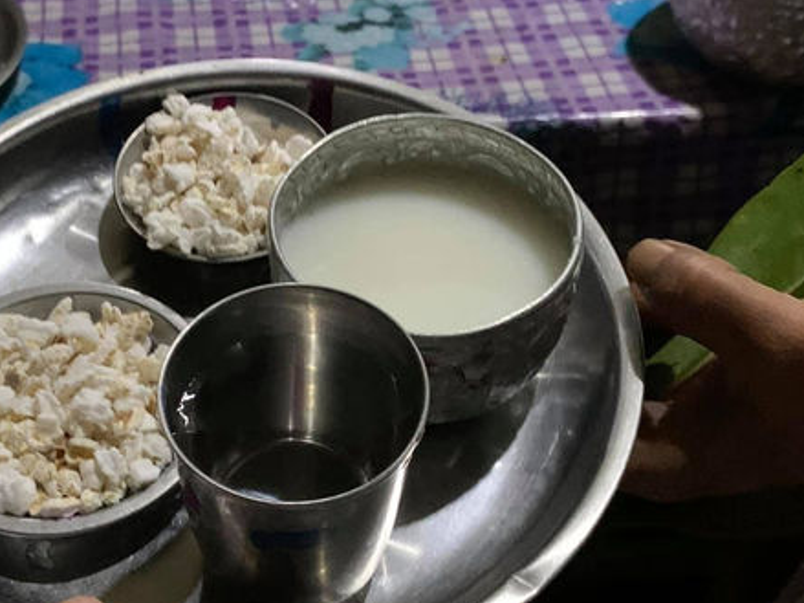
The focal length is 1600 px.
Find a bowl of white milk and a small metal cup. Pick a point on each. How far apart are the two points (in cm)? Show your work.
Bowl of white milk: pixel (440, 246), depth ≈ 49.4 cm
Small metal cup: pixel (292, 438), depth ≈ 47.8 cm
Difference across the image ≈ 7.3 cm
Depth difference = 49.4 − 47.8 = 1.6 cm
Straight-line distance = √(difference across the image² + depth difference²) = √(7.3² + 1.6²) = 7.5 cm
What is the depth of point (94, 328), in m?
0.482
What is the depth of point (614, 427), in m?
0.465
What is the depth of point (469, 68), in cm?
59.9
